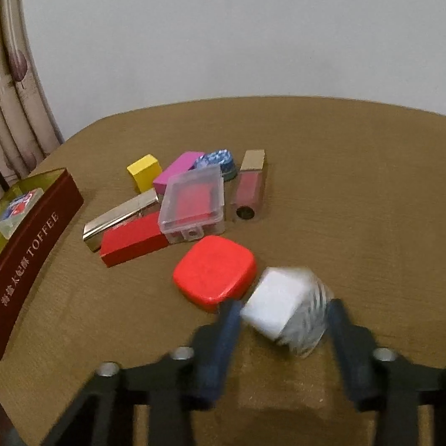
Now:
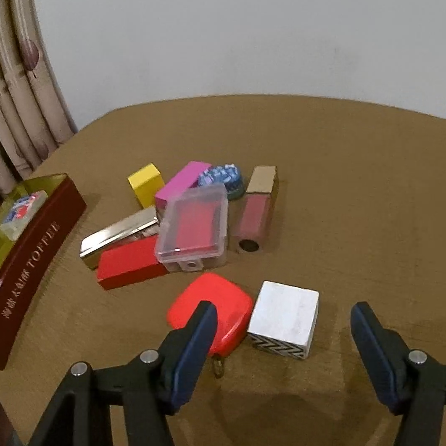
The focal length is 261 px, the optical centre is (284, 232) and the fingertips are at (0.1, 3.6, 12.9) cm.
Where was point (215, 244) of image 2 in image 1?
[214, 210]
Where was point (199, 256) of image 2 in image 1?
[200, 223]
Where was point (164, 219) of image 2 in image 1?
[164, 197]
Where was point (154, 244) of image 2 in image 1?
[156, 217]
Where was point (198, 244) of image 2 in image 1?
[199, 212]
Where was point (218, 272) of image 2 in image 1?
[218, 235]
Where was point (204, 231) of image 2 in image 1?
[203, 204]
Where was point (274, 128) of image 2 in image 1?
[260, 123]
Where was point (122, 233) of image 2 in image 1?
[124, 213]
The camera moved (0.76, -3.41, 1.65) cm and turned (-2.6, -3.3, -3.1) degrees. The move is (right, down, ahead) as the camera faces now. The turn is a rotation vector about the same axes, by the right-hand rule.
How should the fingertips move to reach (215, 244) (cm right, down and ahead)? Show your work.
Same point in image 1: (214, 210)
Lens distortion: small
Corrected for the turn = (214, 210) rotated by (2.6, 3.3, 3.1) degrees = (231, 195)
Parallax in y = 195 − 244 = -49 px
Pixels from centre = 195 − 232 = -37 px
Depth = (focal length × move down − pixels from centre × move ahead) / parallax = (261 × (-3.41) − (-37) × 1.65) / (-49) = (-890.01 − (-61.05)) / (-49) = -828.96 / (-49) = 16.9 cm
Right of the camera = (x − centre x) × depth / focal length = (215 − 284) × 16.9 / 261 = -4.5 cm
Down from the camera = (y − centre y) × depth / focal length = (244 − 232) × 16.9 / 261 = 0.8 cm
From the fingertips = (right, down, depth) − fingertips = (-4.5, 0.8, 16.9) − (0.1, 3.6, 12.9) = (-4.6, -2.8, 4.0) cm
If I closed now, would that point be between the fingertips? no
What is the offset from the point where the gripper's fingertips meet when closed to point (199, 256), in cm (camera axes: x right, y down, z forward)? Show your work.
Same point in image 1: (200, 223)
Lens distortion: small
Corrected for the turn = (200, 223) rotated by (2.6, 3.3, 3.1) degrees = (217, 207)
Parallax in y = 207 − 256 = -49 px
Pixels from centre = 207 − 232 = -25 px
Depth = (focal length × move down − pixels from centre × move ahead) / parallax = (261 × (-3.41) − (-25) × 1.65) / (-49) = (-890.01 − (-41.25)) / (-49) = -848.76 / (-49) = 17.3 cm
Right of the camera ≈ -5.8 cm
Down from the camera ≈ 1.7 cm
From the fingertips = (right, down, depth) − fingertips = (-5.8, 1.7, 17.3) − (0.1, 3.6, 12.9) = (-5.9, -1.9, 4.4) cm
If I closed now, would that point be between the fingertips? no
